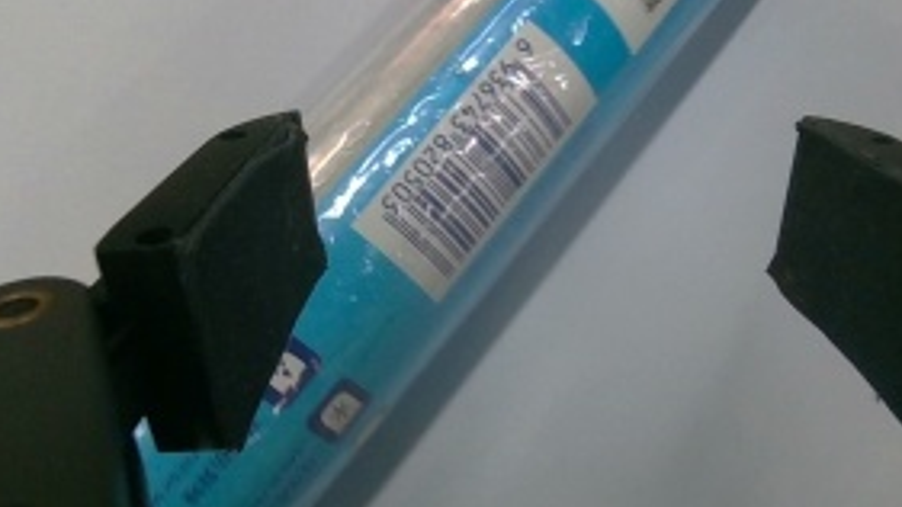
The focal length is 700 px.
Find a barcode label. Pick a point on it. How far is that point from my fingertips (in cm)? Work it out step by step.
Where the fingertips would meet: at (541, 194), depth ~ 10.8 cm
Barcode label: at (431, 216), depth ~ 14.7 cm
Ahead = object depth - fingertip depth = 14.7 - 10.8 = 3.9 cm
Right of the fingertips ~ -2.1 cm
Down from the fingertips ~ 0.3 cm
Distance = sqrt(ahead**2 + right**2 + down**2) = sqrt(3.9**2 + (-2.1)**2 + 0.3**2) = 4.4 cm
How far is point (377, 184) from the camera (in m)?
0.144
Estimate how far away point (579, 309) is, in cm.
19.4
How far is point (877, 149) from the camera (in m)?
0.096
